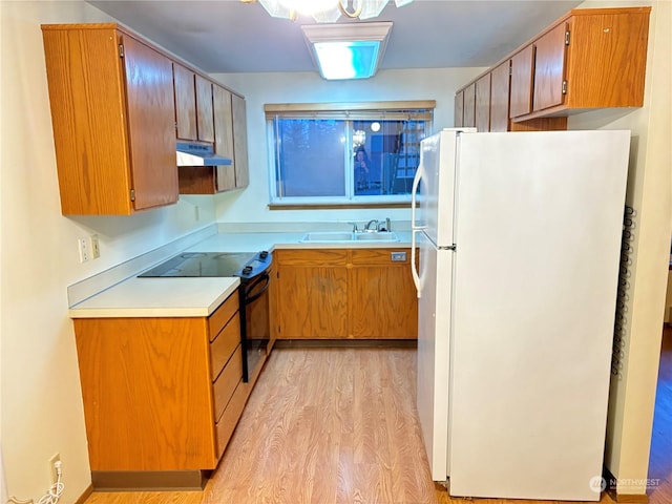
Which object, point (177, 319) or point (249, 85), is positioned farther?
point (249, 85)

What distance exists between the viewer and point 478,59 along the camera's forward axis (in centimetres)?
372

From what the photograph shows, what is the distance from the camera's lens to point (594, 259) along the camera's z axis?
194 centimetres

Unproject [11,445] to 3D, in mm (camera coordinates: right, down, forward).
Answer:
(-1154, 688, 1694)

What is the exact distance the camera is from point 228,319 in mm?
2432

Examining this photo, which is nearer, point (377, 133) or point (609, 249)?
point (609, 249)

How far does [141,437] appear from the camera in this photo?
216 cm

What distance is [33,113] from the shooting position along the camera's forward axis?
181 cm

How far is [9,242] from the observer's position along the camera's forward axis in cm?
169

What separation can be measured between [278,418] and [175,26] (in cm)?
235

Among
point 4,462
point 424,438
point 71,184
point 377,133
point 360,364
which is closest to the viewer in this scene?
point 4,462

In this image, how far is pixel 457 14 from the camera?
258 centimetres

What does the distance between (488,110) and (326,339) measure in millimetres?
2107

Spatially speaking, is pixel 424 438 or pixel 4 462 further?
pixel 424 438

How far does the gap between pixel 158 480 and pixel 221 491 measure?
299 mm

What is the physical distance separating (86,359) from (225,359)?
0.62 metres

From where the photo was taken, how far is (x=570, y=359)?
202 centimetres

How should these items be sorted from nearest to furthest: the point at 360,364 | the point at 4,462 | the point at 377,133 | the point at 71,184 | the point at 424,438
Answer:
the point at 4,462, the point at 71,184, the point at 424,438, the point at 360,364, the point at 377,133

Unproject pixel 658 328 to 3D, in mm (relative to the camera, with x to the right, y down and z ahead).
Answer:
(1342, 316, 1982)

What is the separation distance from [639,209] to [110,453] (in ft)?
8.25

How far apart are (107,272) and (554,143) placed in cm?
213

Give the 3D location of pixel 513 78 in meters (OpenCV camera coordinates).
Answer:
(0.96, -0.94, 2.57)

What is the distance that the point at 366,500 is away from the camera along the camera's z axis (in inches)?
84.7
